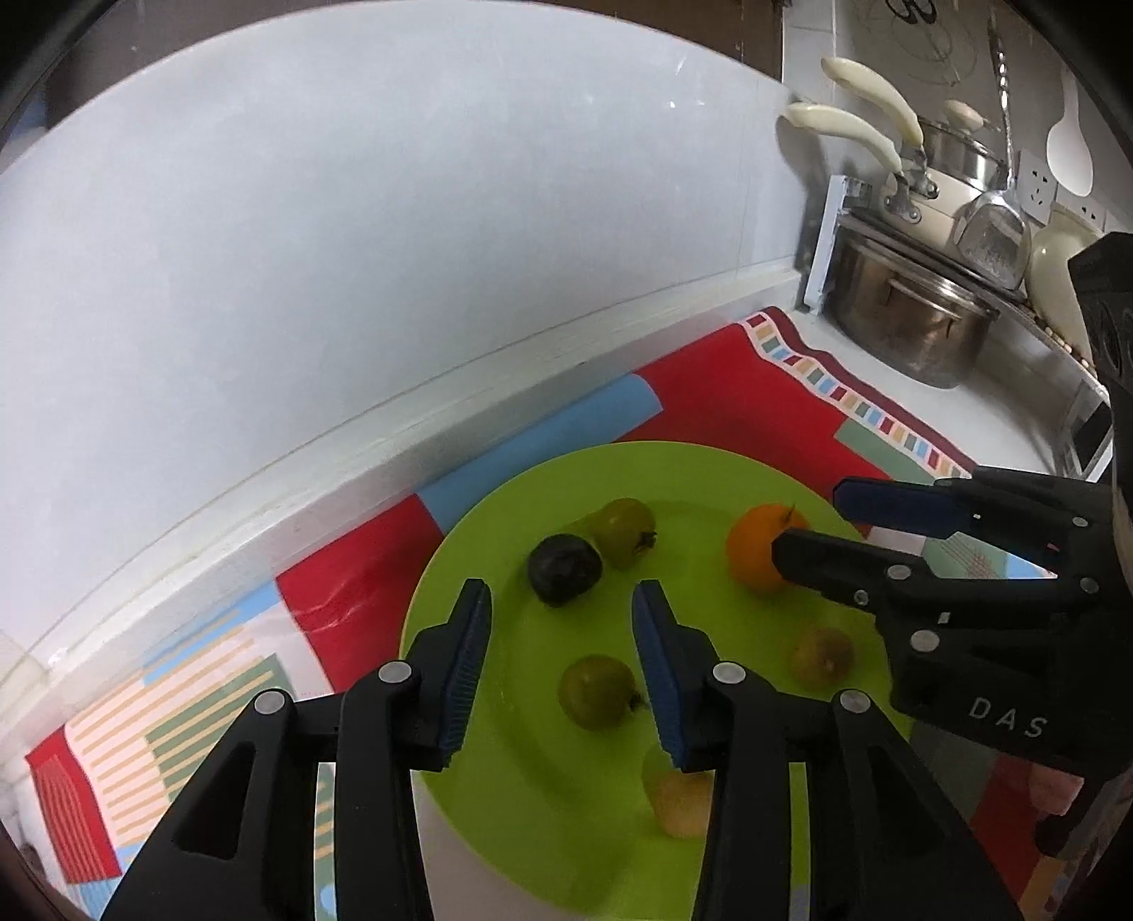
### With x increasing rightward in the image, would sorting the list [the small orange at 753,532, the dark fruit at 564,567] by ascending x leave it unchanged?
no

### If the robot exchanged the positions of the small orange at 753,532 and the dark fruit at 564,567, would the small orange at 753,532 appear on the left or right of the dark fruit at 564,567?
left

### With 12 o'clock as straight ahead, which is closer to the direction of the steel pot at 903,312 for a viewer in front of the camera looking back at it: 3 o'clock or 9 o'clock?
9 o'clock

